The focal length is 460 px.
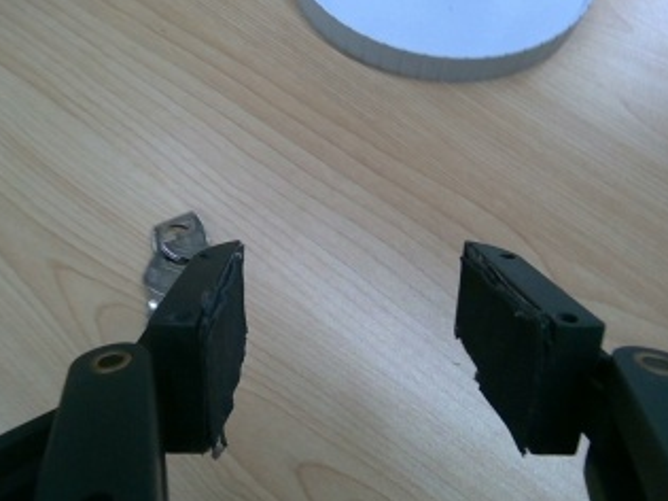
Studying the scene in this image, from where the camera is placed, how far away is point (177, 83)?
0.23 metres

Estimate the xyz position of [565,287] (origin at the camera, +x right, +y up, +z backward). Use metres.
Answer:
(0.096, -0.015, -0.195)

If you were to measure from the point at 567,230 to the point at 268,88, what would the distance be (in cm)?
15.4

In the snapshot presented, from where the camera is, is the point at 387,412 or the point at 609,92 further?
the point at 609,92

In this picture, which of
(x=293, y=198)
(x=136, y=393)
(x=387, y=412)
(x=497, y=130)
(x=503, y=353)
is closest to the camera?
(x=136, y=393)

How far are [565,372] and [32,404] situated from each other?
179 mm

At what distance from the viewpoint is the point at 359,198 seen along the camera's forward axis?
0.675 feet

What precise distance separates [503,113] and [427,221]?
73mm

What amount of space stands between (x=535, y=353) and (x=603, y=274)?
14.9 cm

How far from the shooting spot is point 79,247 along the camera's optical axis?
190mm

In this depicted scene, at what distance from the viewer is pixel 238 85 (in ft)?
0.74

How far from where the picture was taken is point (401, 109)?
0.23 m

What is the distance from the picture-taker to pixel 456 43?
22.7cm

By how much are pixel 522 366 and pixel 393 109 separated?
0.567 ft

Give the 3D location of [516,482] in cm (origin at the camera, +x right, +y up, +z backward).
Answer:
(6.5, -8.3, -16.6)

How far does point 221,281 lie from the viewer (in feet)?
0.28

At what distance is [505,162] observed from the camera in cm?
21.7

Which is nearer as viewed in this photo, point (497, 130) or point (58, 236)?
point (58, 236)

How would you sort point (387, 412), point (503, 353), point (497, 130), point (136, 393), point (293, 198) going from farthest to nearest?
point (497, 130)
point (293, 198)
point (387, 412)
point (503, 353)
point (136, 393)

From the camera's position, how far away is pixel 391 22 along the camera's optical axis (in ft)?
0.76

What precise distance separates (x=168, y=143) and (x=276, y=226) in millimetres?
68

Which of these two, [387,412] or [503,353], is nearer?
[503,353]

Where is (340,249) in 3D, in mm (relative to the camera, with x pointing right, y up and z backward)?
(2, 0, -196)
